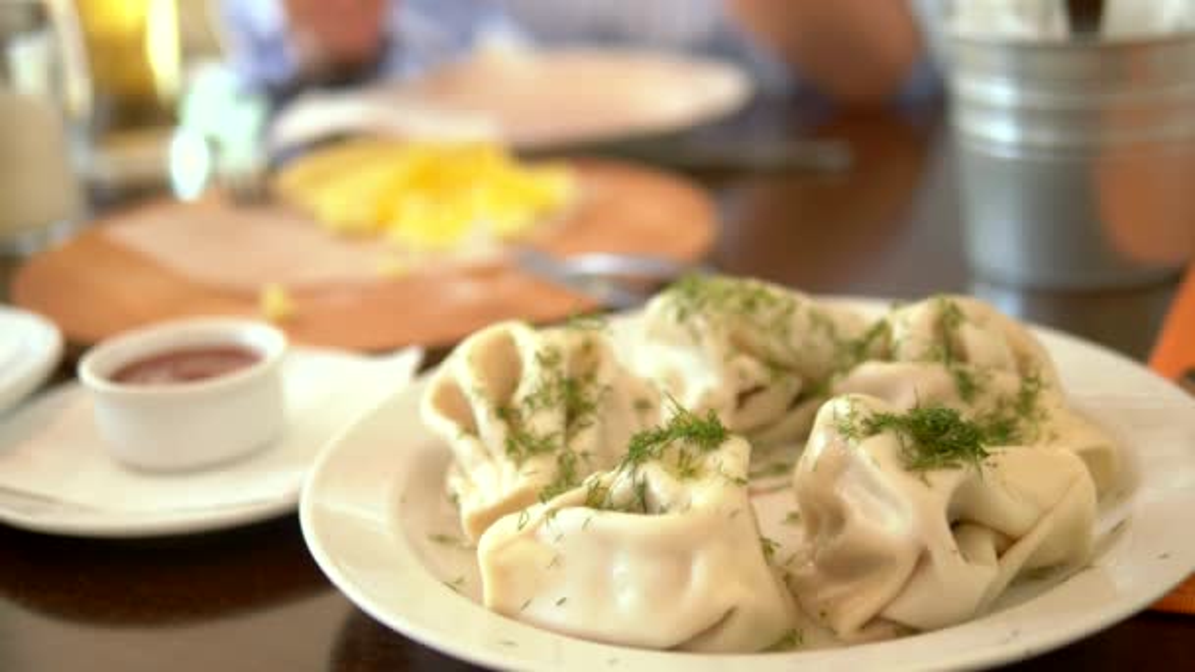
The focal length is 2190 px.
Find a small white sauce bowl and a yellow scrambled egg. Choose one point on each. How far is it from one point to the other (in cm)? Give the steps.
Small white sauce bowl: pixel (187, 403), depth ≈ 72.4 cm
Yellow scrambled egg: pixel (425, 191), depth ≈ 101.9 cm
Difference in the image plane ≈ 10.5 cm
Depth difference = 101.9 - 72.4 = 29.5 cm
Straight-line distance = √(difference in the image plane² + depth difference²) = √(10.5² + 29.5²) = 31.3 cm
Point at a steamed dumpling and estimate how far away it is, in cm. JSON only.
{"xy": [647, 553], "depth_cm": 60.4}
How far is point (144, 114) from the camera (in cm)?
118.9
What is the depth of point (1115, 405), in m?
0.684
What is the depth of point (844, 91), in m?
1.214
